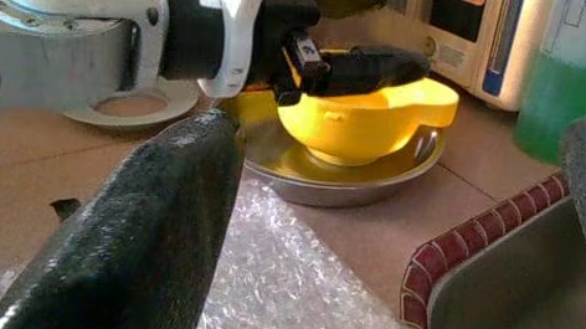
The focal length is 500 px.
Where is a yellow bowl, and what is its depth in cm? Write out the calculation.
Pixel: (363, 116)
Edge pixels: (289, 135), (456, 113)
Size in the image = √((456 − 289)² + (135 − 113)²) = 168 px
Real size ≈ 11.1 cm
Distance from the camera = focal length × real size / size in the image = 500 × 11.1 / 168 = 33.0 cm
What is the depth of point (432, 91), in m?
0.343
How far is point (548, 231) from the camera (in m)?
0.365
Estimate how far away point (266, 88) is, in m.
0.259
